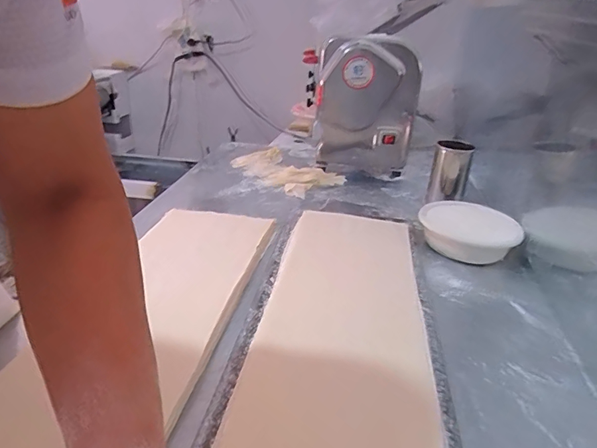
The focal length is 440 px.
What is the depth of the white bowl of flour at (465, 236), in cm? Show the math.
Edges: (419, 210), (523, 240)
Actual size ≈ 22.0 cm
Size in the image = √((523 − 419)² + (240 − 210)²) = 108 px
Depth = focal length × actual size ÷ size in the image = 440 × 22.0 ÷ 108 = 89.6 cm
